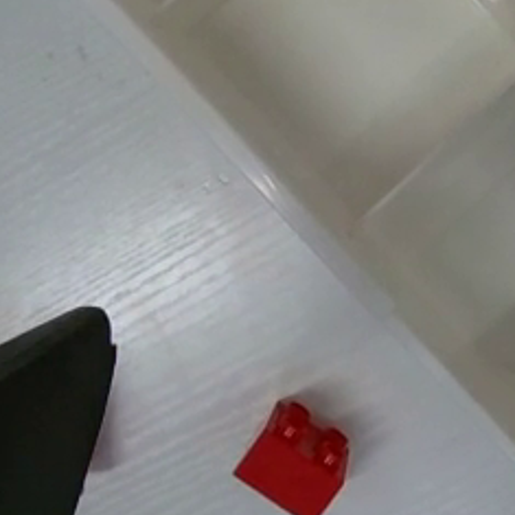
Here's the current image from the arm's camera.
### Planning a pinch grasp on the small red brick @ x=296, y=461: how wide is it?
1.2 inches

### camera to the small red brick @ x=296, y=461 distance pls
10.9 inches

### What's the depth to the narrow white divided tray @ x=369, y=31?
11.4 inches

